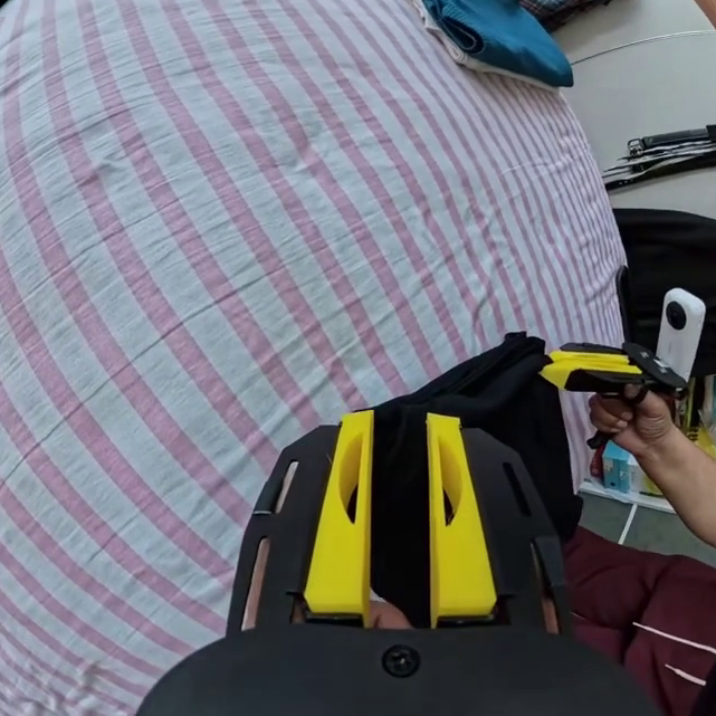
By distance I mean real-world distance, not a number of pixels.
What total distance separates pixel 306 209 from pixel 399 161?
11.3 centimetres

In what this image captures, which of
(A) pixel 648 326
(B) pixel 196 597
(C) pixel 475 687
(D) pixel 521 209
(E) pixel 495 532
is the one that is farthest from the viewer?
(A) pixel 648 326

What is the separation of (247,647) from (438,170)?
365 millimetres

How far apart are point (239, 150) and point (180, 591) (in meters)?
0.306

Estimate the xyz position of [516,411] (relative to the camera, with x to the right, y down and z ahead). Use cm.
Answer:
(16.1, 5.0, 29.1)

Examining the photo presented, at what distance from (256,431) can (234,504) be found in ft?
0.165

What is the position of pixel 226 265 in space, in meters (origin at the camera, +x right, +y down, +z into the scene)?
(-0.085, -0.062, 0.194)

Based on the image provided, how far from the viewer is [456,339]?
0.949 feet

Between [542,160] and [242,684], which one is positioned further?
[542,160]

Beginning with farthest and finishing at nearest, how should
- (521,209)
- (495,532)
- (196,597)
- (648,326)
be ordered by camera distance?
(648,326)
(521,209)
(196,597)
(495,532)

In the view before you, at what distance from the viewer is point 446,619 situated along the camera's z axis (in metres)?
0.050

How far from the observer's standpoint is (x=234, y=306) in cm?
19.5

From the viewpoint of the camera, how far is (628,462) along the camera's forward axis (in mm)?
1273

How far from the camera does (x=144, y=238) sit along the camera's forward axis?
16.8 centimetres

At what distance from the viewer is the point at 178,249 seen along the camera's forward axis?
0.179m

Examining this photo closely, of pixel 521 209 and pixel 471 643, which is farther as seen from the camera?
pixel 521 209

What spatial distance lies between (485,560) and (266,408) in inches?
6.63

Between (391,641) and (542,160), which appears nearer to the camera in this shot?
(391,641)

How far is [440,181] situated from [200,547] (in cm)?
37.2

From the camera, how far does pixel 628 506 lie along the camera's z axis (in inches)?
53.05

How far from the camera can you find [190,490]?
0.555 ft

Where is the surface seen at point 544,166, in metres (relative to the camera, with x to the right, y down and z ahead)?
(0.278, -0.316, 0.399)

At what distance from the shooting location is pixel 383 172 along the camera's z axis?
0.851 feet
